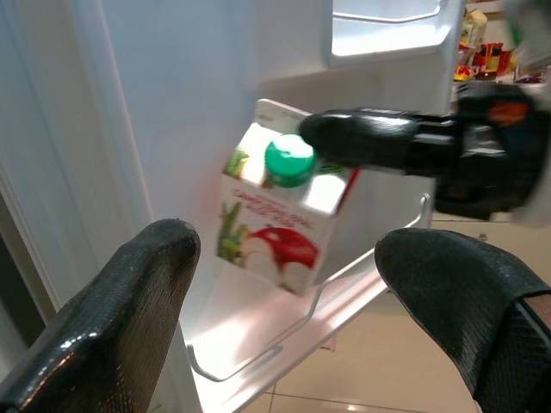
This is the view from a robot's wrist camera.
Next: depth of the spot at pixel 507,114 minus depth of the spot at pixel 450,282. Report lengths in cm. 6.9 centimeters
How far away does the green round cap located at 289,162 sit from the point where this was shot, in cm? 19.3 centimeters
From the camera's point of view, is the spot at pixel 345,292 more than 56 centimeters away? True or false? false
